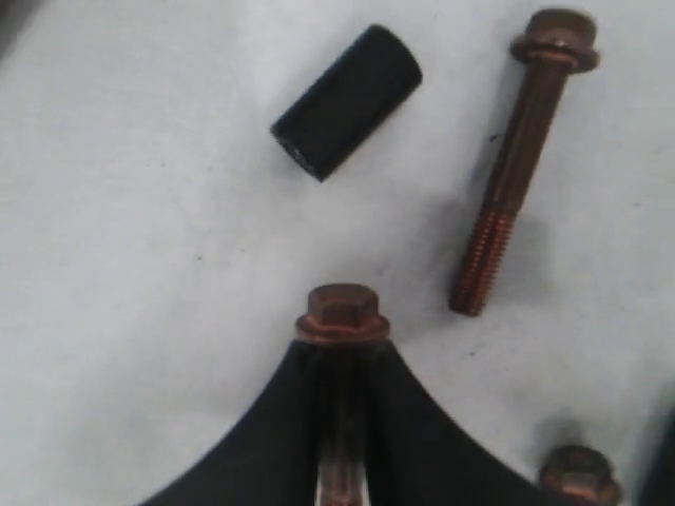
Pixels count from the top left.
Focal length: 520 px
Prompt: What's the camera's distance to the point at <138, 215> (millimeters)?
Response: 135 mm

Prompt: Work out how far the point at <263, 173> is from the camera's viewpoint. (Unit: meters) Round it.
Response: 0.14 m

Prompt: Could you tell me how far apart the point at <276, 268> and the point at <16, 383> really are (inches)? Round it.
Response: 3 in

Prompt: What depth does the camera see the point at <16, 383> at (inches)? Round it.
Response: 5 in

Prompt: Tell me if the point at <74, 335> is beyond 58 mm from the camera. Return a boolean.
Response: true

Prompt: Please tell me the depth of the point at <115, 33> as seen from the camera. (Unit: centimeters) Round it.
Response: 13 cm

